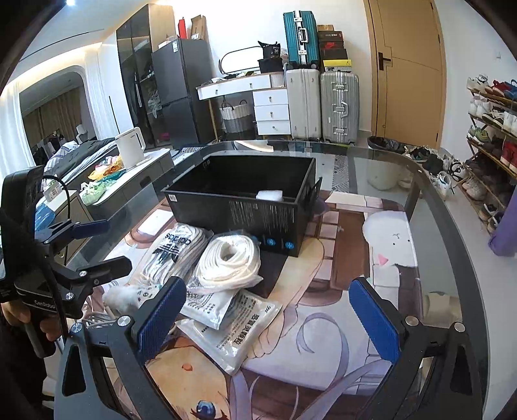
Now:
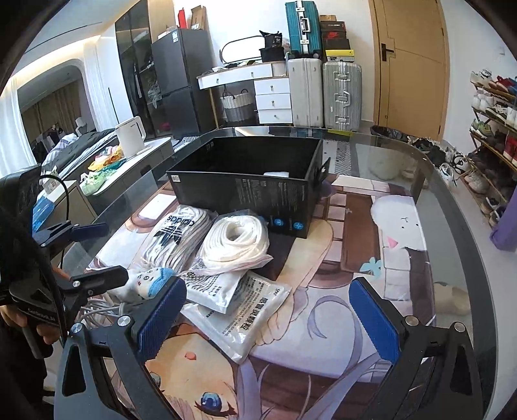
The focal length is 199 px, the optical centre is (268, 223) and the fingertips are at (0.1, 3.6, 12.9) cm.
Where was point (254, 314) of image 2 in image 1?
[246, 330]
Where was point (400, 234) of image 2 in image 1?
[390, 251]
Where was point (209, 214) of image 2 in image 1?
[205, 232]
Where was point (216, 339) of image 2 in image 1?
[210, 352]
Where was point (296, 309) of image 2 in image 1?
[286, 325]
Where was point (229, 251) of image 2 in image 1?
[223, 271]
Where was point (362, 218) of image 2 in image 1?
[353, 236]
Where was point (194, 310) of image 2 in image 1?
[190, 325]
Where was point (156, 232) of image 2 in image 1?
[155, 249]
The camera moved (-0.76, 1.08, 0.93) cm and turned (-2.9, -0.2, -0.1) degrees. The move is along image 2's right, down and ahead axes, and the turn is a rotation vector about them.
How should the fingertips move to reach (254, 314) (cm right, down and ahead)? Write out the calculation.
Match in image 1: (246, 330)
Lens distortion: too large to triangulate
Depth by eye ≈ 15.2 cm
Right of the camera ≈ -1.2 cm
Down from the camera ≈ 7.5 cm
From the fingertips = (right, down, depth) - fingertips = (-1.2, 7.5, 15.2) - (0.1, 3.6, 12.9) = (-1.3, 3.9, 2.3) cm
Is that point where the fingertips would close? no
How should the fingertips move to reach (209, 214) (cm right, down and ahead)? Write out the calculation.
Match in image 1: (205, 232)
Lens distortion: small
Without the rotation = (205, 232) rotated by (2.9, 0.2, 0.1) degrees = (206, 222)
Parallax in y = 222 - 214 = 8 px, too small to triangulate
Depth by eye ≈ 23.5 cm
Right of the camera ≈ -7.1 cm
Down from the camera ≈ -1.2 cm
From the fingertips = (right, down, depth) - fingertips = (-7.1, -1.2, 23.5) - (0.1, 3.6, 12.9) = (-7.2, -4.8, 10.6) cm
Is that point where the fingertips would close? no
